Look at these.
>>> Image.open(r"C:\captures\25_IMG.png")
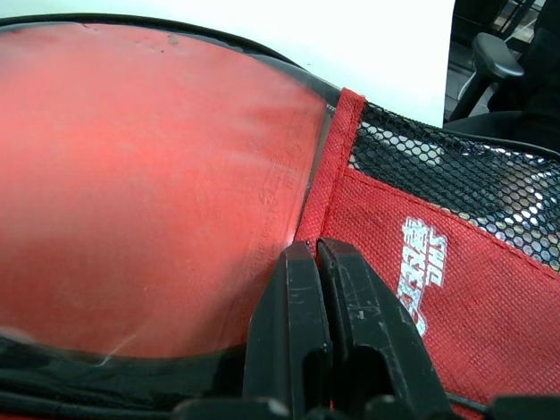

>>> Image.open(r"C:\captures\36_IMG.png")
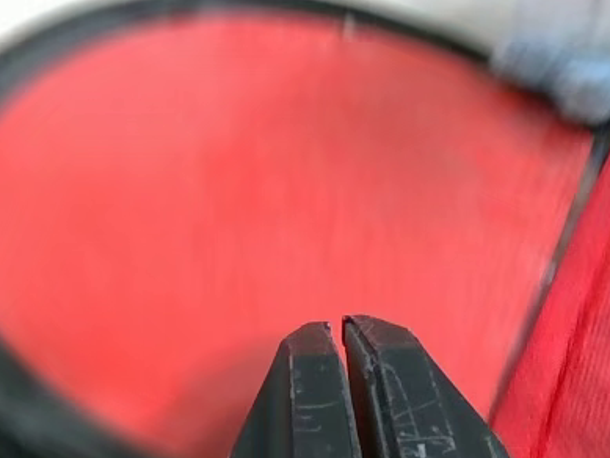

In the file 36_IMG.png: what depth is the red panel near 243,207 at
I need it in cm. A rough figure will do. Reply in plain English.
Seen from the camera, the red panel near 243,207 lies at a depth of 14 centimetres.
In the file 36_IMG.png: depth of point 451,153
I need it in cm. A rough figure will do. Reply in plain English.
Looking through the camera, point 451,153 is about 16 centimetres away.
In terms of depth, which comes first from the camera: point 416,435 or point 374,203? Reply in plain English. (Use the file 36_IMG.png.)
Comparing point 416,435 with point 374,203, the nearer to the camera is point 416,435.
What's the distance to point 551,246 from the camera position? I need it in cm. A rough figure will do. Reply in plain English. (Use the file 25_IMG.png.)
Judging by eye, point 551,246 is 13 centimetres from the camera.
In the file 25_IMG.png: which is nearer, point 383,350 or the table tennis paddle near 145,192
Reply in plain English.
Measured from the camera, the closer of point 383,350 and the table tennis paddle near 145,192 is point 383,350.
